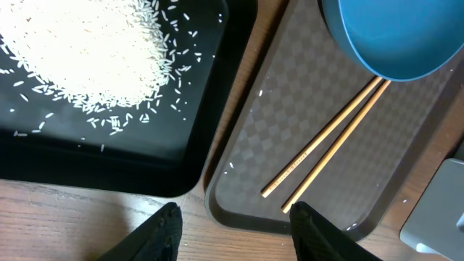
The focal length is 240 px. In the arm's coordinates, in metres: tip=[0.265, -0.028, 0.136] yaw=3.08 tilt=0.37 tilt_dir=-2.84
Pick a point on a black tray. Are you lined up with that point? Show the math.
Black tray: pixel (148, 163)
Where the gripper would land: (179, 119)
Gap right in the picture ≈ -0.032 m
Gap up in the picture ≈ -0.042 m
Picture right, in the arm's axes = (cos(yaw), sin(yaw)) = (cos(3.08), sin(3.08)) = (-0.998, 0.062)
Picture up, in the arm's axes = (-sin(yaw), cos(yaw)) = (-0.062, -0.998)
Move = gap right × picture right + gap up × picture up = -0.032 × (-0.998, 0.062) + (-0.042) × (-0.062, -0.998) = (0.035, 0.040) m
New position = tip + move = (0.265, -0.028) + (0.035, 0.040) = (0.300, 0.012) m
Distance to move = √(0.035² + 0.040²) = 0.053 m
Lined up (within 0.02 m)? 0.053 ≥ 0.02, so no
